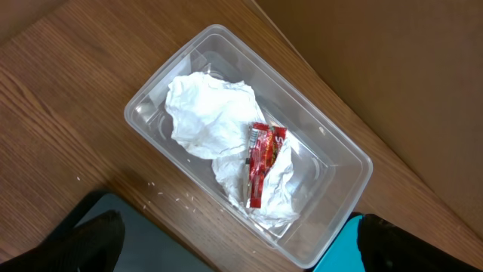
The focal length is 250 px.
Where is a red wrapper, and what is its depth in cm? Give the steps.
Location: (267, 136)
Opposite edges: (253, 207), (269, 126)
Span in pixels = √((269 − 253)² + (207 − 126)²) = 83 px
True span ≈ 13.1 cm
Depth = focal length × true span / span in pixels = 250 × 13.1 / 83 = 39.5 cm
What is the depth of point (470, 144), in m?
0.360
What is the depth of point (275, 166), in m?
0.398
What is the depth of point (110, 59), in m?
0.400
